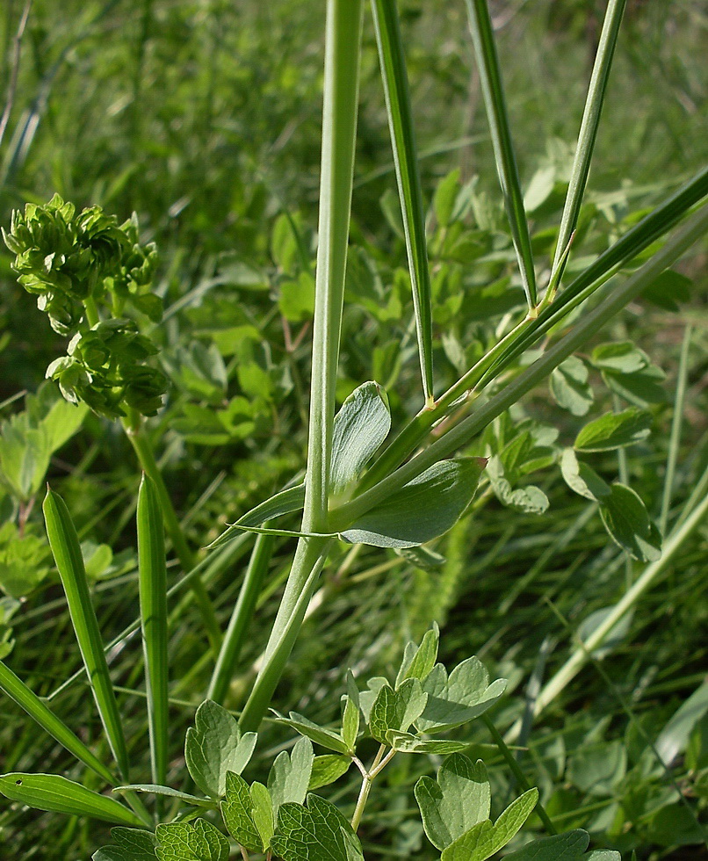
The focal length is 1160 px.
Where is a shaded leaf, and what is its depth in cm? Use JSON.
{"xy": [453, 799], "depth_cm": 21.6}
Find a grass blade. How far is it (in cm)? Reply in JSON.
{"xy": [153, 623], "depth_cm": 24.0}
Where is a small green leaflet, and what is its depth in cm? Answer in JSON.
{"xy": [421, 507], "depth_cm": 21.6}
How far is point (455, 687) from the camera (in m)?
0.223
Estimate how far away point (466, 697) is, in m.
0.221
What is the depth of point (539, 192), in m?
0.320
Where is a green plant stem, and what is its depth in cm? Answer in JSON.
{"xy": [174, 528], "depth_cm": 27.7}
